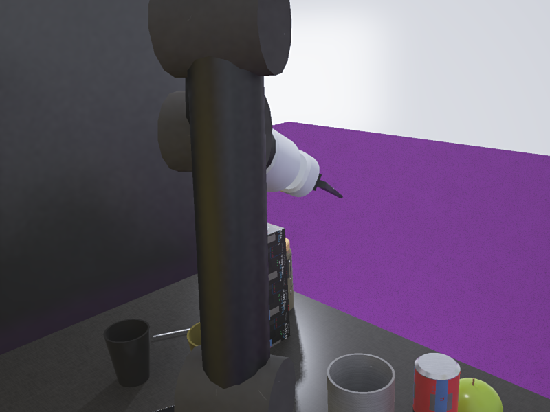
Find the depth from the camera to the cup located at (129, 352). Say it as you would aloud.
Eighty-six centimetres

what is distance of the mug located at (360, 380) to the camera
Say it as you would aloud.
Seventy-seven centimetres

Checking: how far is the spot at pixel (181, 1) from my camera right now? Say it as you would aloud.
Forty-five centimetres

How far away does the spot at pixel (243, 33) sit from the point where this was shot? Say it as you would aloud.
Forty-four centimetres

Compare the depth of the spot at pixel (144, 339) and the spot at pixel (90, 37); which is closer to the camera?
The spot at pixel (144, 339)

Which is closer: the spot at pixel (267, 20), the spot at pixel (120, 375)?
The spot at pixel (267, 20)

